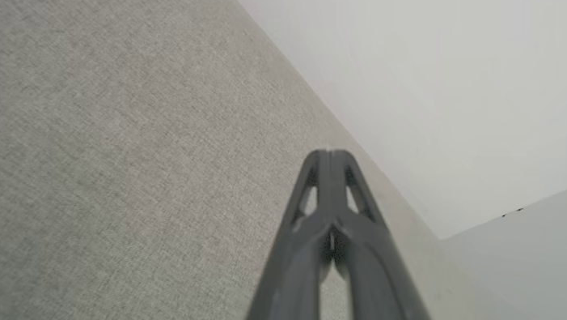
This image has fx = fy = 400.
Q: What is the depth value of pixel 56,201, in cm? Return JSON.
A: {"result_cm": 18.6}
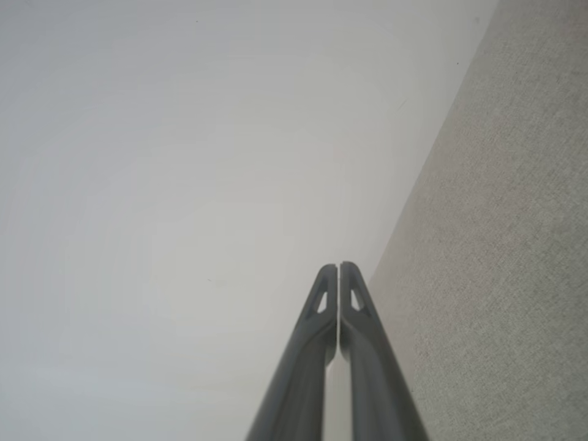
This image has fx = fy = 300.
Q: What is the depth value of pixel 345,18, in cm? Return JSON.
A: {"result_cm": 46.8}
